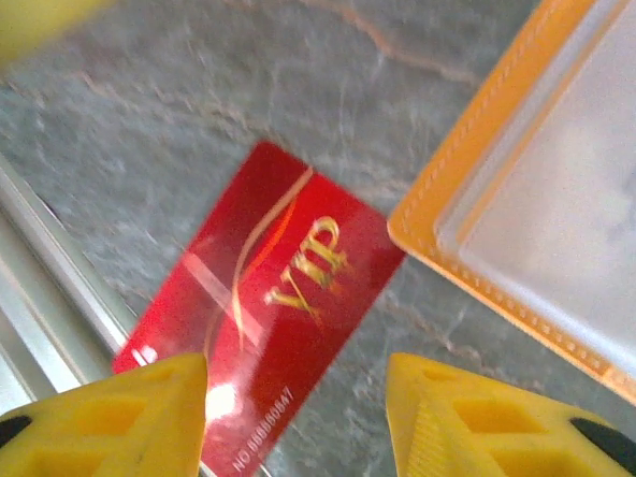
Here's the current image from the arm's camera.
The planar move that aligns the end effector with the red credit card near [290, 259] is 0 centimetres left and 1 centimetre up.
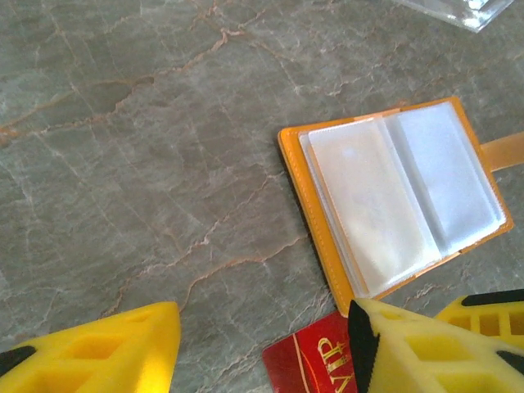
The planar move that aligns the end effector with the red card near [309, 362] is 2 centimetres right and 7 centimetres down.
